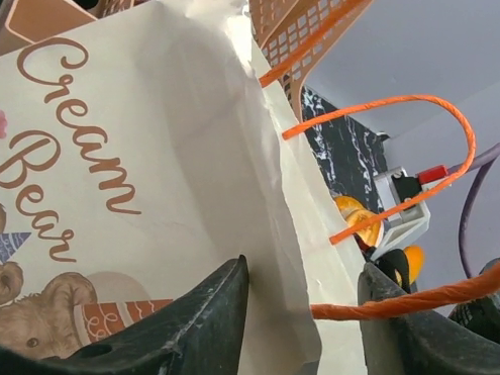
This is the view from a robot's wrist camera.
The paper bag at pixel (x=86, y=179) within 18 centimeters of the fingers' ends? Yes.
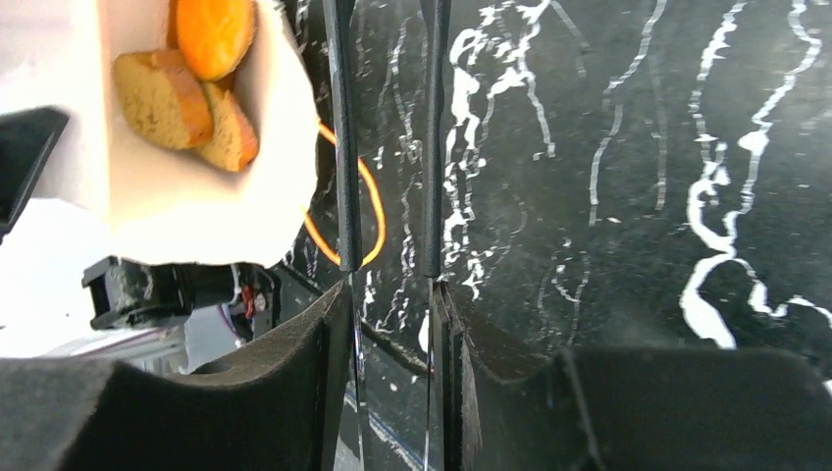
The toast slice at pixel (x=163, y=102) within 61 centimeters of the fingers' ends? Yes.
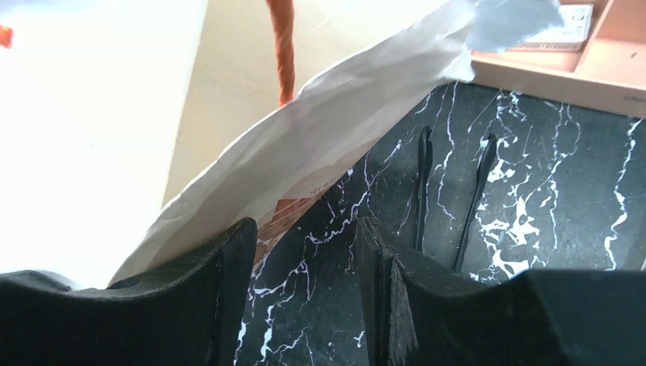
The small white box at pixel (x=564, y=38) within 61 centimeters of the fingers' ends? Yes.
